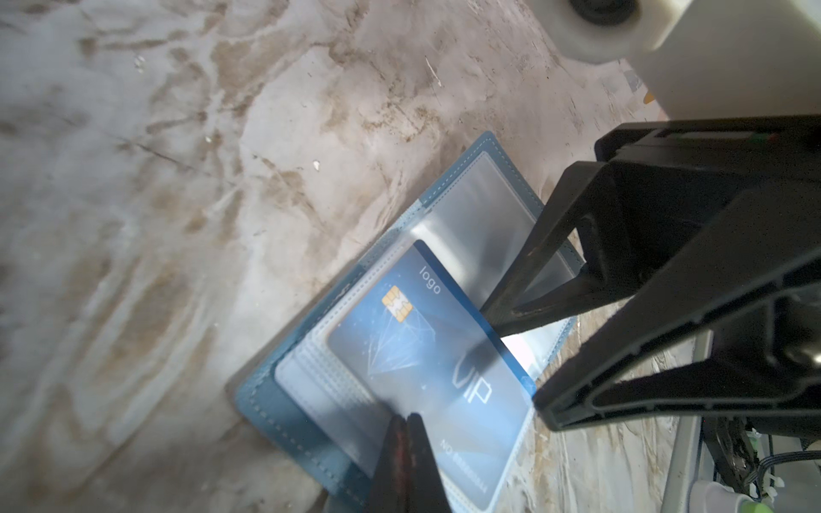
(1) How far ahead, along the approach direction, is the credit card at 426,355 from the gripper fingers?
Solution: About 1.7 centimetres
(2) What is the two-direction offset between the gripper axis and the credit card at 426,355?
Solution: Right by 0.7 centimetres / up by 1.4 centimetres
